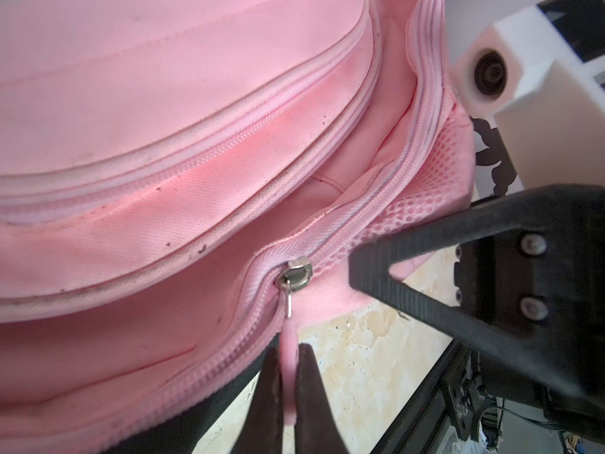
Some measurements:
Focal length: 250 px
### Report the depth value at the surface at (x=404, y=364).
a: 0.10 metres
b: 0.29 metres
c: 0.17 metres
d: 0.50 metres
b

### Q: distance between the surface at (x=258, y=158) and the surface at (x=10, y=134)?
a: 0.07 metres
b: 0.04 metres
a

### At what distance from the camera does the surface at (x=193, y=156) appear?
a: 0.04 metres
b: 0.09 metres
c: 0.02 metres
b

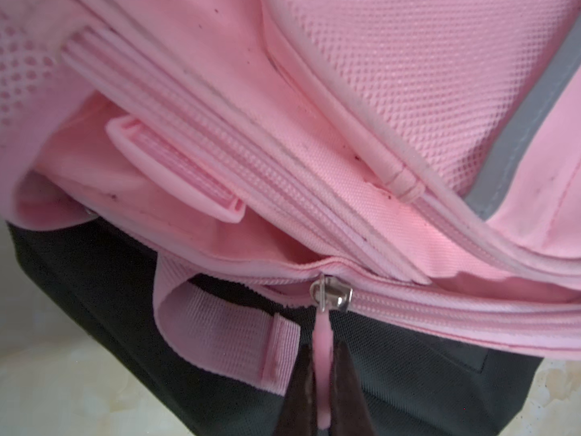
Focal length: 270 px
### Report the depth value at the backpack at (x=389, y=79).
a: 0.04 metres
b: 0.12 metres
c: 0.07 metres
c

### Q: distance between the backpack at (x=389, y=79) and the surface at (x=191, y=90)?
a: 0.02 metres
b: 0.05 metres
c: 0.03 metres
b

### At what distance from the camera does the surface at (x=551, y=65) appear?
a: 0.07 metres
b: 0.04 metres
a

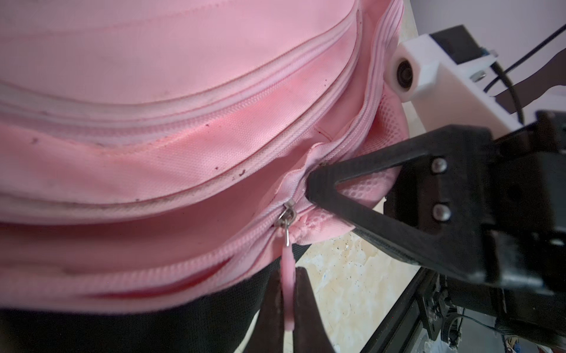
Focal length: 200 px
### Report the depth value at the backpack at (x=183, y=61).
a: 0.14 metres
b: 0.25 metres
c: 0.07 metres
d: 0.45 metres
c

### Q: distance between the surface at (x=333, y=297) and the backpack at (x=183, y=61)?
a: 0.53 metres
b: 0.14 metres
c: 0.22 metres
d: 0.34 metres
c

### At what distance from the camera does the surface at (x=507, y=314) appear?
a: 0.03 metres
b: 0.26 metres
c: 0.05 metres
d: 0.12 metres
b

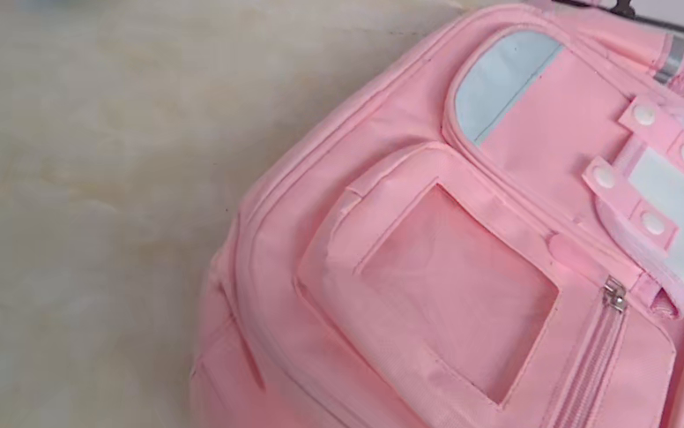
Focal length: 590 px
### Report the depth value at the surface at (x=447, y=273).
a: 0.25 metres
b: 0.38 metres
c: 0.17 metres
d: 0.12 metres
a

### Q: distance between the surface at (x=571, y=101) and the surface at (x=346, y=2)?
a: 1.02 metres
b: 0.36 metres
c: 0.60 metres
d: 0.21 metres
d

### At what distance from the camera does the surface at (x=346, y=2) appear?
a: 0.15 metres
b: 0.27 metres
c: 0.46 metres
c

